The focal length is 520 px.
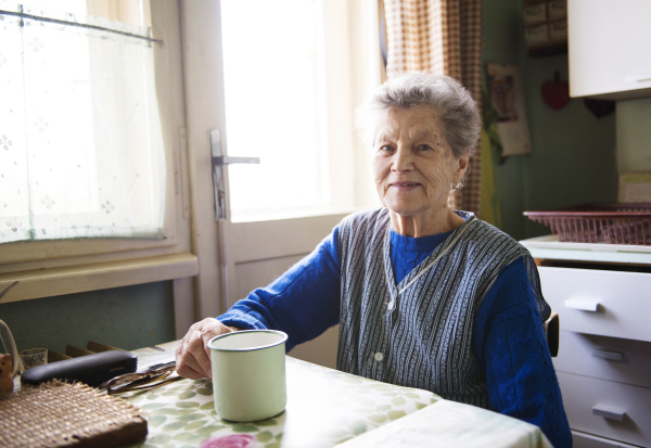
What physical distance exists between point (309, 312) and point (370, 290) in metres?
0.16

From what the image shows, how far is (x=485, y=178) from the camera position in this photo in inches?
97.9

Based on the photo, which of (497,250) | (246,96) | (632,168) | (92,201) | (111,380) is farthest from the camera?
(632,168)

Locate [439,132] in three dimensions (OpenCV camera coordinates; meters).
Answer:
(0.25, -0.20, 1.13)

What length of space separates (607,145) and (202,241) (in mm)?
2039

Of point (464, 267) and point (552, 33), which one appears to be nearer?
point (464, 267)

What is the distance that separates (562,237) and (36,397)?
65.5 inches

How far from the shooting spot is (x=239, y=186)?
1.80 metres

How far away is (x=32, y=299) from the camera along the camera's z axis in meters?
1.20

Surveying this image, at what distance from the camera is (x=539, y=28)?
101 inches

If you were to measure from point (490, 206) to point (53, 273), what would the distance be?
6.42 ft

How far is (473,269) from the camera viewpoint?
3.36ft

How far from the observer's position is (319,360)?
6.12ft

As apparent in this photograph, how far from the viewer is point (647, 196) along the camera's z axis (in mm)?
2143

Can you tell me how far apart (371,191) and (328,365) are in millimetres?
705

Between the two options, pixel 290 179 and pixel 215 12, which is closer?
pixel 215 12

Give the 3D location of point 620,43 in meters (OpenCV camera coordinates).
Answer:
(1.07, -0.65, 1.88)

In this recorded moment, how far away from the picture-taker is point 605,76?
6.35 ft

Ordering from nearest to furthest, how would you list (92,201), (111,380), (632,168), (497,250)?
(111,380) → (497,250) → (92,201) → (632,168)

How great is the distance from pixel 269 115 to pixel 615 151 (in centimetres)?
170

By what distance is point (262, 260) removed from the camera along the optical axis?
1.66m

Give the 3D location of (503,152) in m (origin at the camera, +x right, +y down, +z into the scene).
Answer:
(0.89, -0.36, 2.57)

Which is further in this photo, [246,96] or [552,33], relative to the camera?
[552,33]
